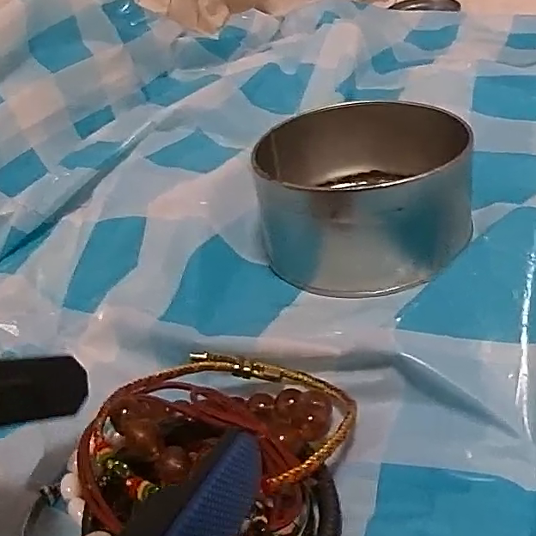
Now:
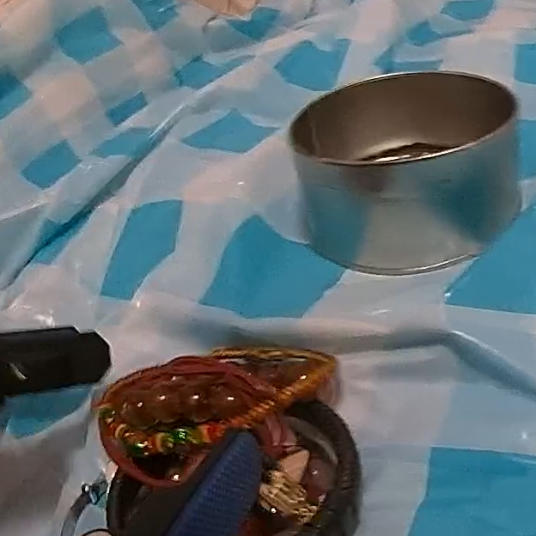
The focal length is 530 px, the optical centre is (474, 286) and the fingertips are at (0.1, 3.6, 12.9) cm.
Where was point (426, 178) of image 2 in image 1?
[381, 205]
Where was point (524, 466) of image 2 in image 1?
[468, 483]
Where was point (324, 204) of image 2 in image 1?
[282, 226]
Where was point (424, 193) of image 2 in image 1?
[379, 220]
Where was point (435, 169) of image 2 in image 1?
[390, 197]
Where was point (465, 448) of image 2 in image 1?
[411, 465]
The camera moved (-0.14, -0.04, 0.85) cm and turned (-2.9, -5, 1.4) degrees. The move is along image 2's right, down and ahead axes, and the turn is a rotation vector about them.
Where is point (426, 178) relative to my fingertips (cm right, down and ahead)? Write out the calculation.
In image 1: (381, 205)
Lens distortion: small
With the camera's turn undone = (381, 205) rotated by (2.9, 5, -1.4) degrees = (425, 180)
Shift in y = 180 - 178 = 2 px, too small to triangulate
Depth by eye: about 18.4 cm
Right of the camera = (x - centre x) * depth / focal length = (426 - 474) * 18.4 / 530 = -1.7 cm
Down from the camera = (y - centre y) * depth / focal length = (178 - 286) * 18.4 / 530 = -3.7 cm
Offset = (right, down, depth) - fingertips = (-1.7, -3.7, 18.4) - (0.1, 3.6, 12.9) = (-1.8, -7.3, 5.5) cm
Between the fingers? no
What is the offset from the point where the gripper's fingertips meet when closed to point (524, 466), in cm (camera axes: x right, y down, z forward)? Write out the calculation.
In image 1: (468, 483)
Lens distortion: too large to triangulate
Depth by eye: about 14.2 cm
Right of the camera: about 1.4 cm
Down from the camera: about 5.1 cm
Offset = (right, down, depth) - fingertips = (1.4, 5.1, 14.2) - (0.1, 3.6, 12.9) = (1.3, 1.5, 1.3) cm
Between the fingers? maybe
